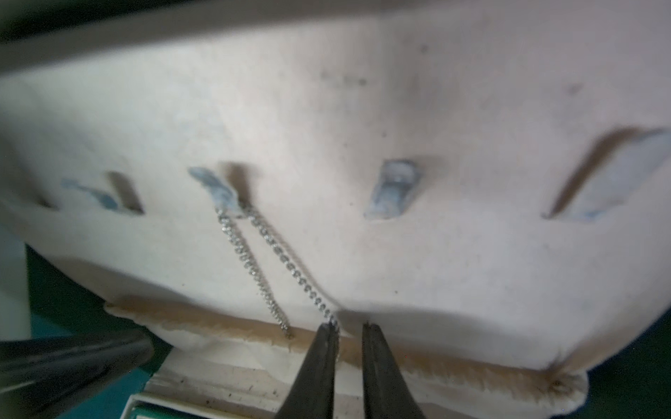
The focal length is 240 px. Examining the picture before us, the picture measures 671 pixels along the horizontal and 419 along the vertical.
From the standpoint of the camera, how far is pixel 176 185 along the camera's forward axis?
2.83 inches

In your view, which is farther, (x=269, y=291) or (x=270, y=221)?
(x=269, y=291)

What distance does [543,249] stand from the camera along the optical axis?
0.201 feet

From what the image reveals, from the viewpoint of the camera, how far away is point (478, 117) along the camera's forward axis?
4.5cm

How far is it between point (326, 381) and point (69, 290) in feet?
0.479

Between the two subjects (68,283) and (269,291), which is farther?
(68,283)

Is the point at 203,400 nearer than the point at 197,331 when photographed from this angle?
No

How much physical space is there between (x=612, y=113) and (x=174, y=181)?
0.337ft

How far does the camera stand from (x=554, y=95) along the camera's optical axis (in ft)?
0.135

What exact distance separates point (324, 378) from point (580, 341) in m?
0.088

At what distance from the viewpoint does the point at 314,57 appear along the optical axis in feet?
0.146

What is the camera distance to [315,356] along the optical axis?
0.265 ft

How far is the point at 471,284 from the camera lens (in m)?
0.073

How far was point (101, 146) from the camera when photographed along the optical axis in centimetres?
6.8

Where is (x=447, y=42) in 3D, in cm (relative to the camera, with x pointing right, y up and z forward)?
(1.9, 2.7, 4.0)

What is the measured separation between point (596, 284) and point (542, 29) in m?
0.068

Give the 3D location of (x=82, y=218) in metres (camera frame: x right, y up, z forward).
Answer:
(-0.095, -0.003, 0.093)

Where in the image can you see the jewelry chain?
(276, 250)
